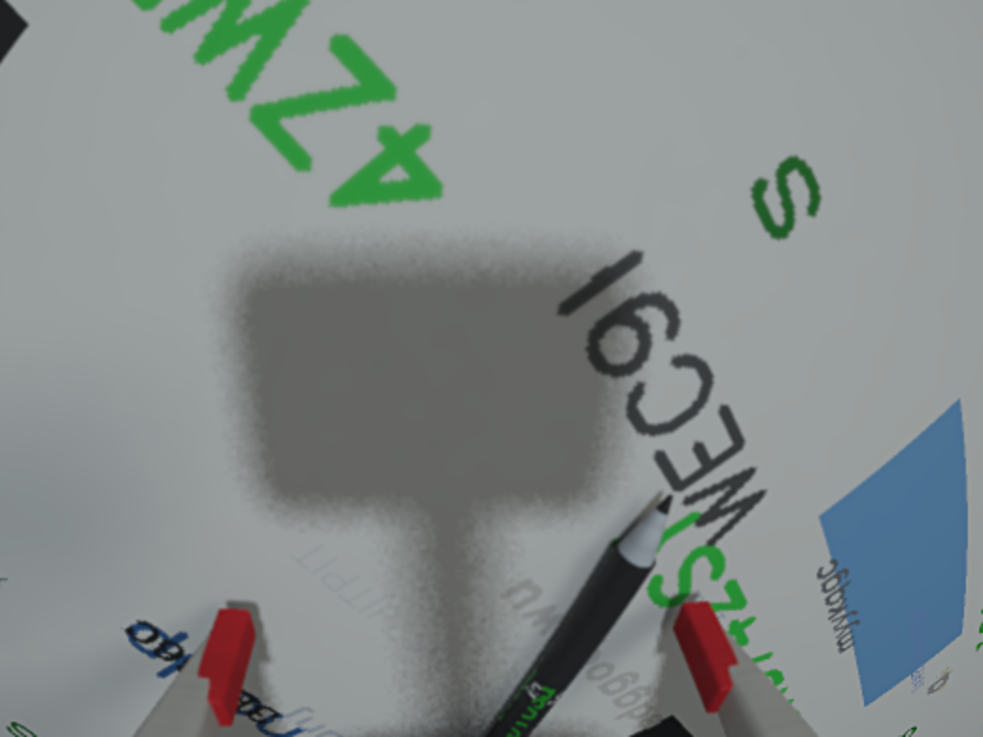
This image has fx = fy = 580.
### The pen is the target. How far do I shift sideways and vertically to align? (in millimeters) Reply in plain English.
Shift it 18 millimeters to the right and 9 millimeters down.

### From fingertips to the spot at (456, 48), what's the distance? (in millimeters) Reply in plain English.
95 millimeters in a straight line.

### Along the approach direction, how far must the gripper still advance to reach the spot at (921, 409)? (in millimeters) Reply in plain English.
Approximately 6 millimeters.

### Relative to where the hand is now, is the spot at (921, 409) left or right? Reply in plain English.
It's right for the spot at (921, 409).

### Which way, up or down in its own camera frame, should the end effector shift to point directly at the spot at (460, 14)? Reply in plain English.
Up, in its own frame.

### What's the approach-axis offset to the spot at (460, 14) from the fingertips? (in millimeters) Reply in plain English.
About 5 millimeters along the axis.

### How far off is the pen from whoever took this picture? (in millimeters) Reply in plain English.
It's 106 millimeters away.

